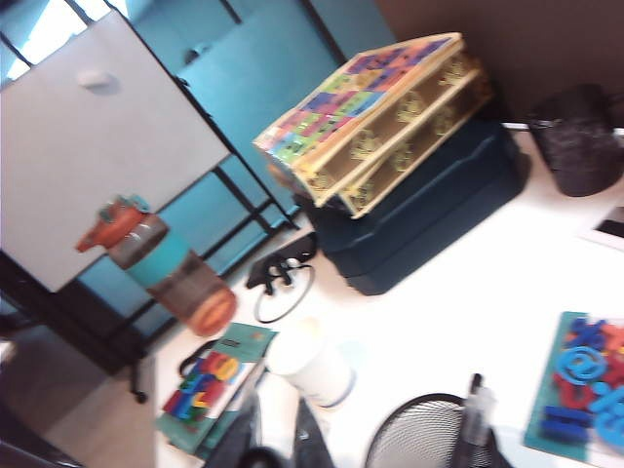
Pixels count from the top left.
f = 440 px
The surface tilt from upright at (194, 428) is 75 deg.
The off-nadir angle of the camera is 66 deg.
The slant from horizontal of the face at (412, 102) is 85 deg.
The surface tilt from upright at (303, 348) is 89 deg.
